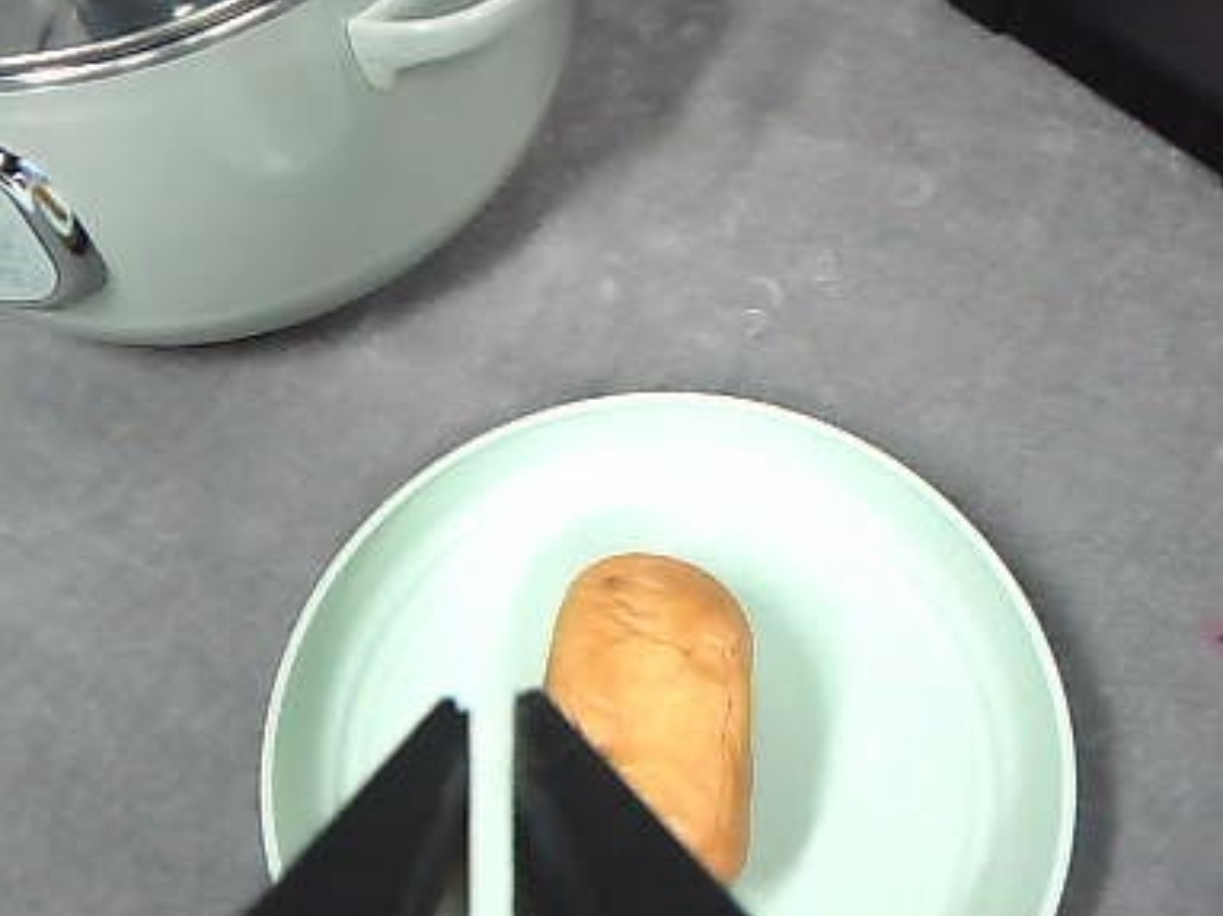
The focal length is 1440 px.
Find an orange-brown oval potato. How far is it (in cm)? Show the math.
Location: (646, 671)
Edges: (578, 576), (752, 772)
Apparent size = √((752 − 578)² + (772 − 576)²) = 262 px
Actual size ≈ 6.3 cm
Depth = focal length × actual size / apparent size = 1440 × 6.3 / 262 = 34.6 cm
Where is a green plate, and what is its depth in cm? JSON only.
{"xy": [918, 767], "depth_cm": 36.2}
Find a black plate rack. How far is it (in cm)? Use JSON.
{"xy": [1208, 1], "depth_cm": 48.2}
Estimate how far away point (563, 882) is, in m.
0.082
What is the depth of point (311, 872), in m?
0.079
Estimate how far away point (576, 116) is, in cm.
51.3
